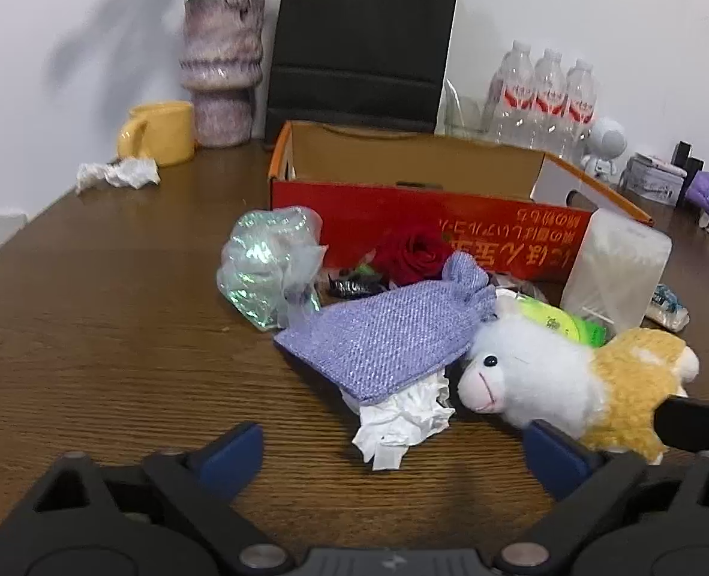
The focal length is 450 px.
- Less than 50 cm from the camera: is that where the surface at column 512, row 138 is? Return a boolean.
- false
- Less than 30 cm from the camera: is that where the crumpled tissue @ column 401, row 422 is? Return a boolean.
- true
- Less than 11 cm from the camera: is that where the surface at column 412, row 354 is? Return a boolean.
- false
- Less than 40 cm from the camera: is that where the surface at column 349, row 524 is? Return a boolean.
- true
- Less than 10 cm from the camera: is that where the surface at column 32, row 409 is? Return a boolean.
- false
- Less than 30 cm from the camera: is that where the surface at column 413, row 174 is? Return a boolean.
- false
